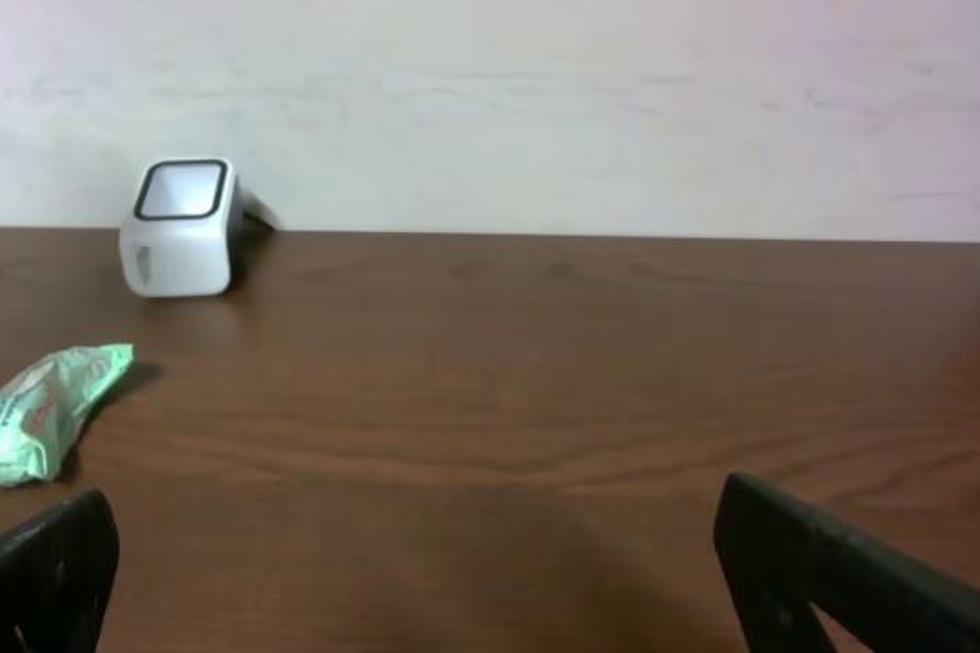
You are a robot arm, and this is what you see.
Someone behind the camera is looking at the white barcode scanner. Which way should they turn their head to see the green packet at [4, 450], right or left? left
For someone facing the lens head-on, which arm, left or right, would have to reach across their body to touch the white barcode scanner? left
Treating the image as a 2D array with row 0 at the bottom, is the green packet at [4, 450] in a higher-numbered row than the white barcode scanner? no
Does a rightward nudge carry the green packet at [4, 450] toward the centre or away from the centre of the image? toward the centre
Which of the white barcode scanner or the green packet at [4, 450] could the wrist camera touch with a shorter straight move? the green packet
